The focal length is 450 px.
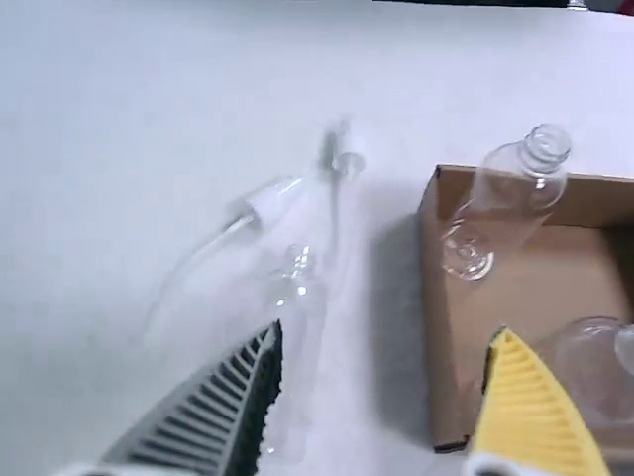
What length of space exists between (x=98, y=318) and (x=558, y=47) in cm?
42.4

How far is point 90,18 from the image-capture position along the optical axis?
1.236 feet

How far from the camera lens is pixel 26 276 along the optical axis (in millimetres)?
271

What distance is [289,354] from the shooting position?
0.847 feet

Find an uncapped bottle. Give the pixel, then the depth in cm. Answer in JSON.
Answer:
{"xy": [298, 298], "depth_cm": 27.4}

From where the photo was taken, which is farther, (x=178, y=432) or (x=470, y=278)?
(x=470, y=278)

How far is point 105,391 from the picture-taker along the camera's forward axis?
244 millimetres

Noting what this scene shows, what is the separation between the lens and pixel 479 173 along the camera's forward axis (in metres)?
0.222

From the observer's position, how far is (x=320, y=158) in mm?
323

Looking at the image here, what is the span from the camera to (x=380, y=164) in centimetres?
32.4

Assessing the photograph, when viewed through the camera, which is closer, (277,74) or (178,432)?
(178,432)

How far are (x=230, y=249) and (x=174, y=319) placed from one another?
0.179 ft

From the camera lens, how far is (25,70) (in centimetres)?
34.6

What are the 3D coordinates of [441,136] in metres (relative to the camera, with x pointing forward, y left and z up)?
(0.340, -0.094, 0.078)

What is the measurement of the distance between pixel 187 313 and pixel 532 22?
0.391 m

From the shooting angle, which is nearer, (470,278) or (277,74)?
(470,278)

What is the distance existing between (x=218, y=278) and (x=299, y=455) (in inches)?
4.39

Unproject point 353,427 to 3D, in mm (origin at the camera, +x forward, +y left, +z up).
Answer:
(243, -19, -102)
